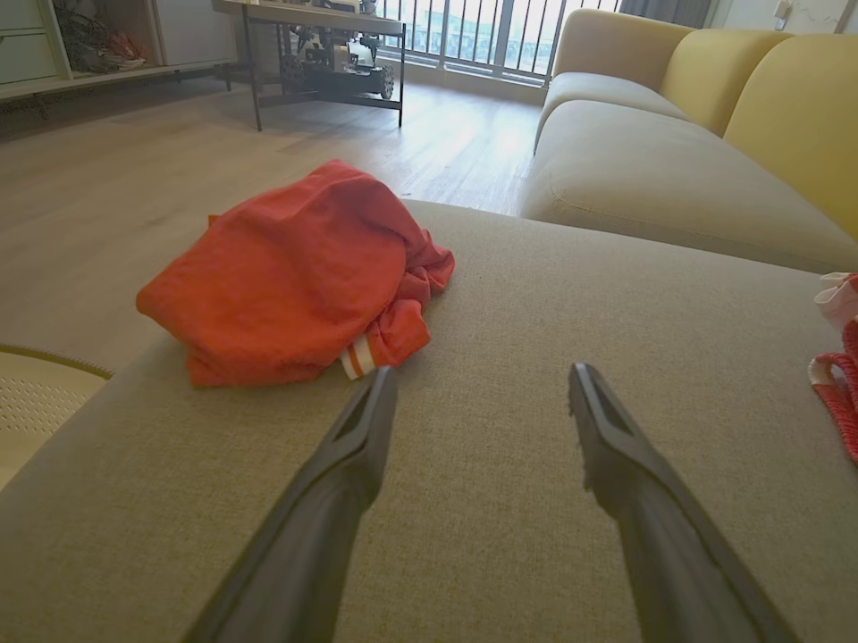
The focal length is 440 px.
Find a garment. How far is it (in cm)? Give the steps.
Position in the image: (295, 293)
Edges: (191, 377), (410, 215)
Span in pixels = √((410 − 191)² + (377 − 215)²) = 272 px
Physical span ≈ 15.5 cm
Depth = focal length × physical span ÷ span in pixels = 440 × 15.5 ÷ 272 = 25.1 cm
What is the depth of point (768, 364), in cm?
30.0
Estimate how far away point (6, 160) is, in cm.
131.8
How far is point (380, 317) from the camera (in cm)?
25.1
